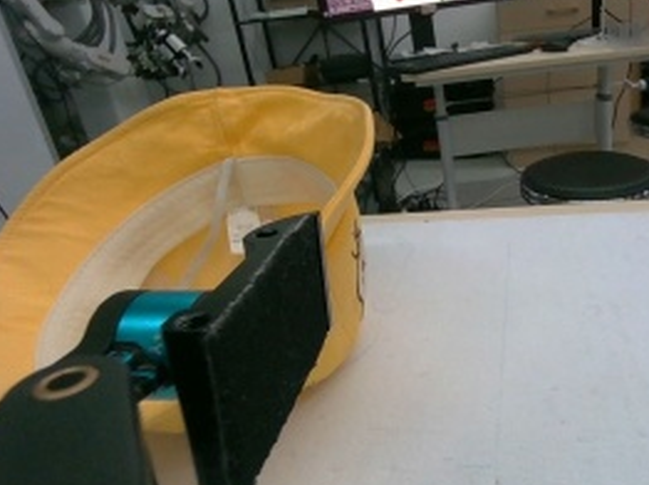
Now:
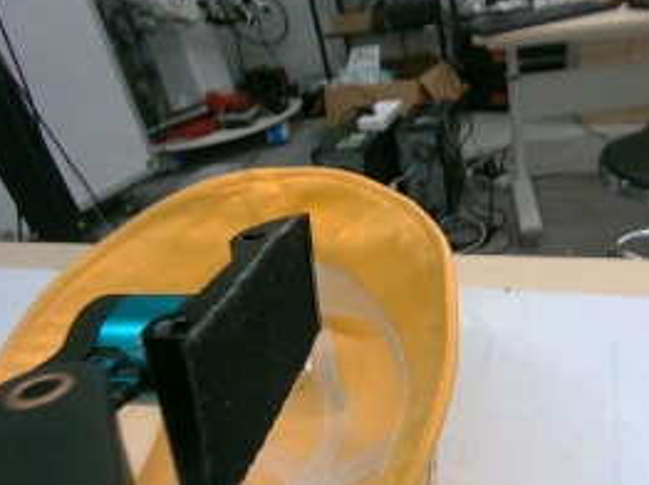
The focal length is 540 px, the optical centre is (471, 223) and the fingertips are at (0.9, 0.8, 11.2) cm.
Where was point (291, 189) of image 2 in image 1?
[250, 101]
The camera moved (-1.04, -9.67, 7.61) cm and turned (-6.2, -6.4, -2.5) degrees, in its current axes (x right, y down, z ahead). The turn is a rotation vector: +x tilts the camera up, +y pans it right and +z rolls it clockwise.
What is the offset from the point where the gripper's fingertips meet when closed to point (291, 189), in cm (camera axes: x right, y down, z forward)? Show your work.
In image 1: (250, 101)
Lens distortion: small
Corrected for the turn = (250, 101) rotated by (6.2, 6.4, 2.5) degrees = (319, 35)
Shift in y = 35 - 189 = -154 px
Pixels from centre = 35 - 223 = -188 px
Depth = (focal length × move down - pixels from centre × move ahead) / shift = (540 × (-9.67) - (-188) × 7.61) / (-154) = (-5221.8 - (-1430.68)) / (-154) = -3791.12 / (-154) = 24.6 cm
Right of the camera = (x - centre x) × depth / focal length = (291 - 471) × 24.6 / 540 = -8.2 cm
Down from the camera = (y - centre y) × depth / focal length = (189 - 223) × 24.6 / 540 = -1.5 cm
Offset = (right, down, depth) - fingertips = (-8.2, -1.5, 24.6) - (0.9, 0.8, 11.2) = (-9.1, -2.3, 13.4) cm
Between the fingers? no
